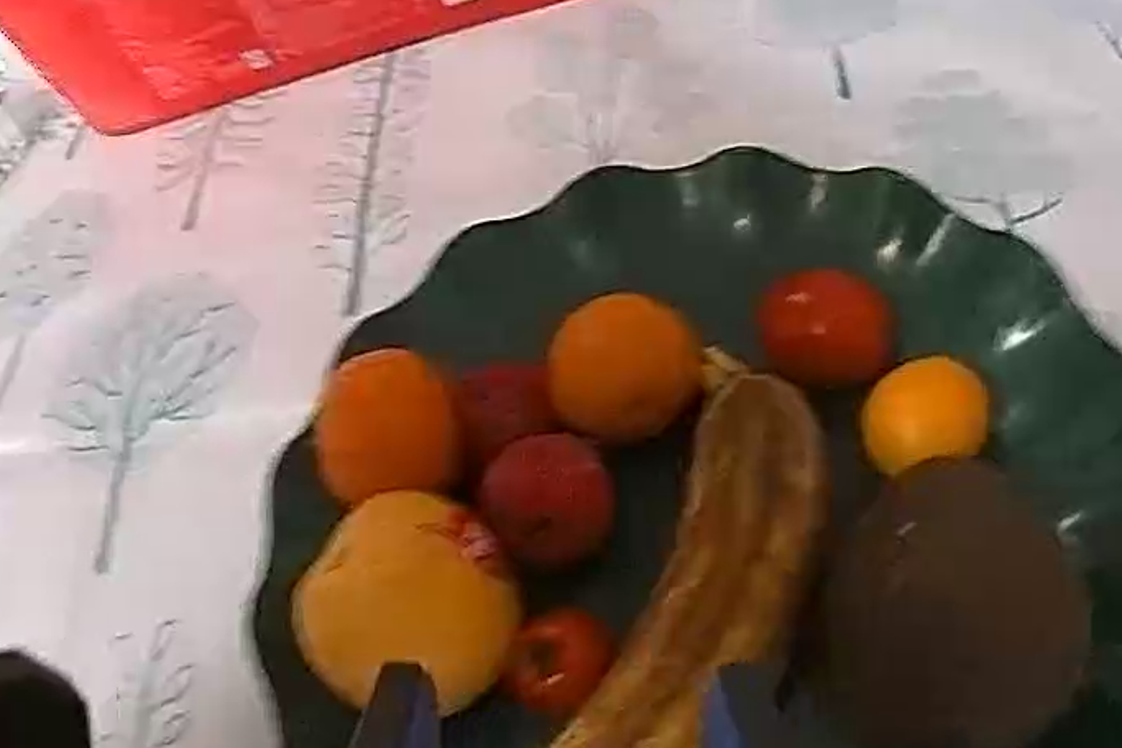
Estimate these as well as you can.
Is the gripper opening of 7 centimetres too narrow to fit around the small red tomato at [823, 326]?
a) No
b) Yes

a) No

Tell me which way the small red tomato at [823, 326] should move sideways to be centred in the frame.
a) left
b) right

a) left

